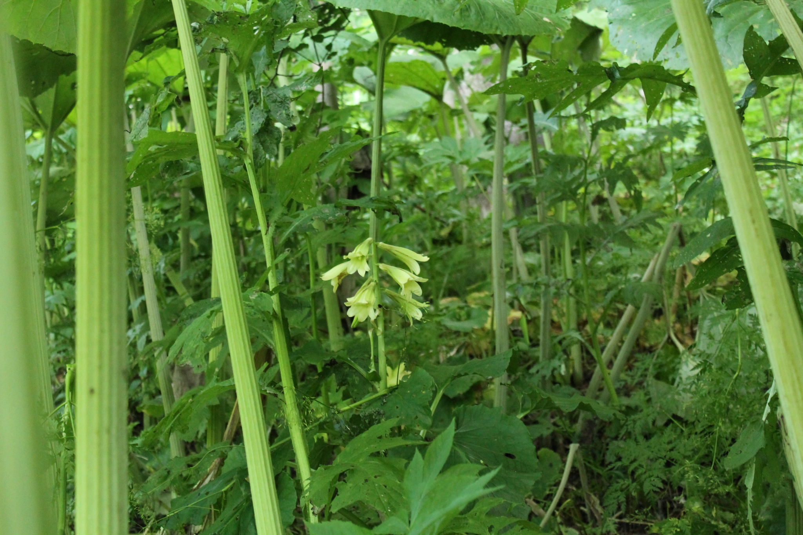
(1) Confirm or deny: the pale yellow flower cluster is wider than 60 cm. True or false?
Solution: False
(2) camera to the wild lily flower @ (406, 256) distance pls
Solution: From where the picture was taken, the wild lily flower @ (406, 256) is about 204 cm away.
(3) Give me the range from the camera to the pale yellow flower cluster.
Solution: The pale yellow flower cluster lies at roughly 196 cm from the camera.
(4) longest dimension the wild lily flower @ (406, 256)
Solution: Measured along its longest side, the wild lily flower @ (406, 256) is about 12 cm.
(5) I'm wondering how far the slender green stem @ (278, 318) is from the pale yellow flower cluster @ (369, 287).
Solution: The distance separating the pale yellow flower cluster @ (369, 287) and the slender green stem @ (278, 318) is roughly 25 cm.
